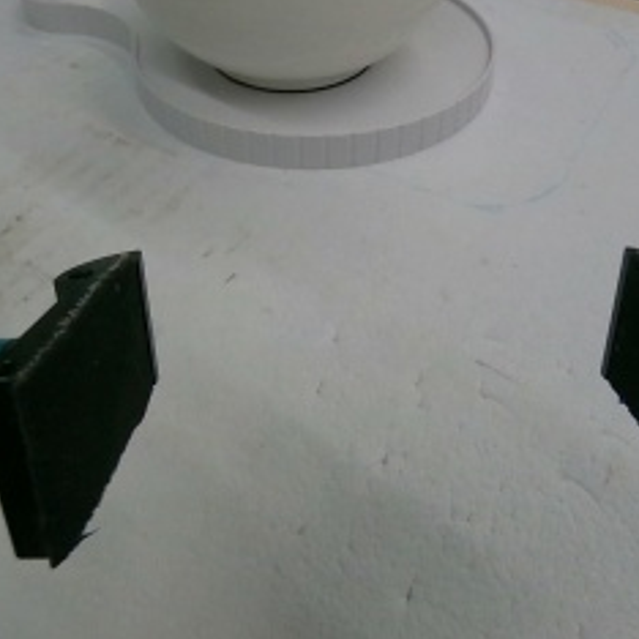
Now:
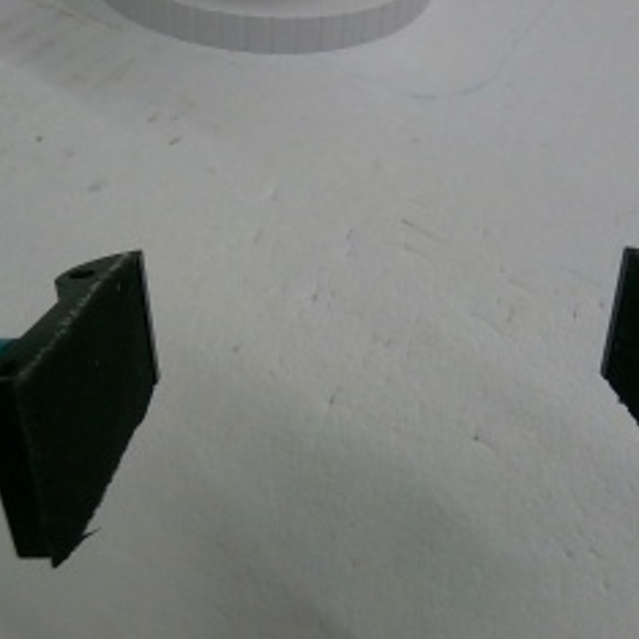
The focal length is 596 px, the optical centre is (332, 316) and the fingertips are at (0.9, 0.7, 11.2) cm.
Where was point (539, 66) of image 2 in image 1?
[613, 161]
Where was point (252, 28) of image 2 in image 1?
[307, 147]
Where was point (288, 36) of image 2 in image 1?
[344, 151]
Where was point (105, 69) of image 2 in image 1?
[160, 200]
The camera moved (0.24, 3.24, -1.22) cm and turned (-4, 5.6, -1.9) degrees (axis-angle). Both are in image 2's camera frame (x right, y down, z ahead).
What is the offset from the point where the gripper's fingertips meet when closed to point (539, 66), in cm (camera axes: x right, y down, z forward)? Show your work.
Match in image 1: (613, 161)
Lens distortion: small
Without the rotation = (613, 161) rotated by (4, -5.6, 1.9) degrees = (555, 131)
Parallax in y = 131 − 66 = 65 px
Pixels from centre = 131 − 316 = -185 px
Depth = (focal length × move down − pixels from centre × move ahead) / parallax = (596 × 3.24 − (-185) × (-1.22)) / 65 = (1931.04 − 225.7) / 65 = 1705.34 / 65 = 26.2 cm
Right of the camera = (x − centre x) × depth / focal length = (539 − 332) × 26.2 / 596 = 9.1 cm
Down from the camera = (y − centre y) × depth / focal length = (66 − 316) × 26.2 / 596 = -11.0 cm
From the fingertips = (right, down, depth) − fingertips = (9.1, -11.0, 26.2) − (0.9, 0.7, 11.2) = (8.2, -11.7, 15.0) cm
Would the fingertips close on that exact spot? no
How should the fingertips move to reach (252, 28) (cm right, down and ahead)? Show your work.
Match in image 1: (307, 147)
Lens distortion: small
Without the rotation = (307, 147) rotated by (4, -5.6, 1.9) degrees = (253, 98)
Parallax in y = 98 − 28 = 70 px
Pixels from centre = 98 − 316 = -218 px
Depth = (focal length × move down − pixels from centre × move ahead) / parallax = (596 × 3.24 − (-218) × (-1.22)) / 70 = (1931.04 − 265.96) / 70 = 1665.08 / 70 = 23.8 cm
Right of the camera = (x − centre x) × depth / focal length = (252 − 332) × 23.8 / 596 = -3.2 cm
Down from the camera = (y − centre y) × depth / focal length = (28 − 316) × 23.8 / 596 = -11.5 cm
From the fingertips = (right, down, depth) − fingertips = (-3.2, -11.5, 23.8) − (0.9, 0.7, 11.2) = (-4.1, -12.2, 12.6) cm
Would the fingertips close on that exact spot? no
